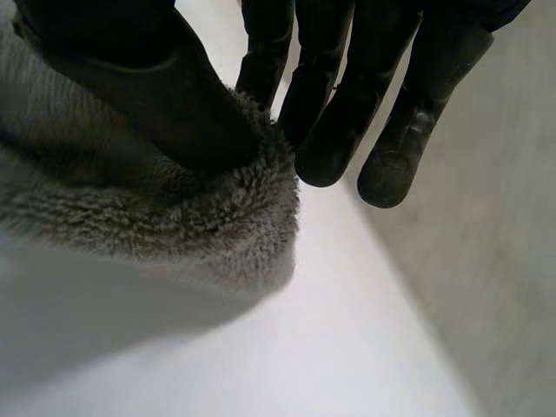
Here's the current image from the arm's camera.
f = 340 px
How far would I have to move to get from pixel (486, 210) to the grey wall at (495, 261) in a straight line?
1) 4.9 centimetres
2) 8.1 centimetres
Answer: 2)
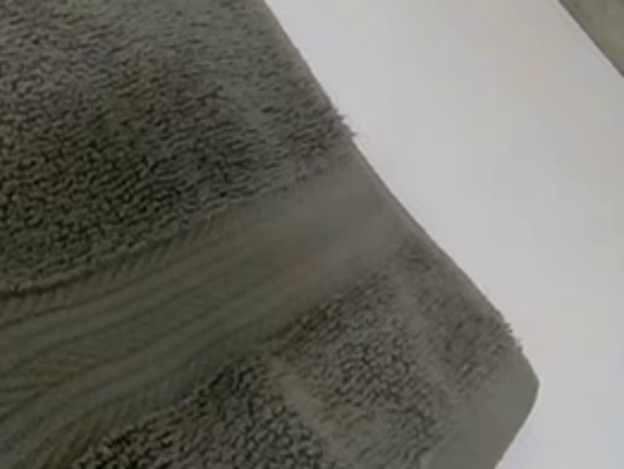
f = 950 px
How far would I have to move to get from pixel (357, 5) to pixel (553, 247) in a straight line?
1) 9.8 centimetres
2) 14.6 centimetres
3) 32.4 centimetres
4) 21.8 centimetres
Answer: 2)
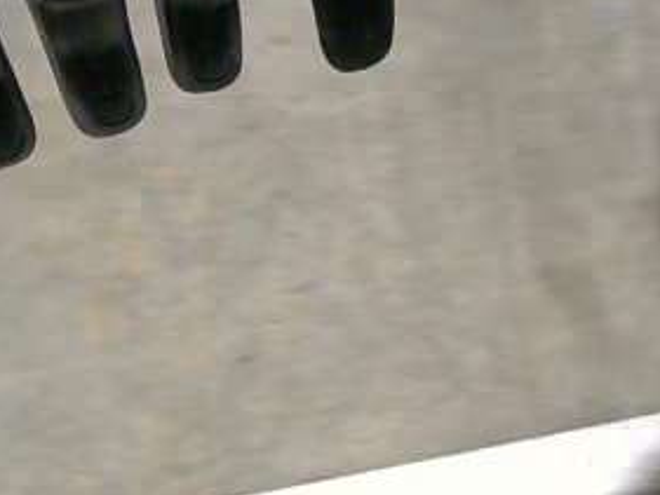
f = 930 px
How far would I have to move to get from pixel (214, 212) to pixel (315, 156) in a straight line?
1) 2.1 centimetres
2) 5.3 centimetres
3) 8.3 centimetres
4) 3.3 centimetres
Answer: 3)
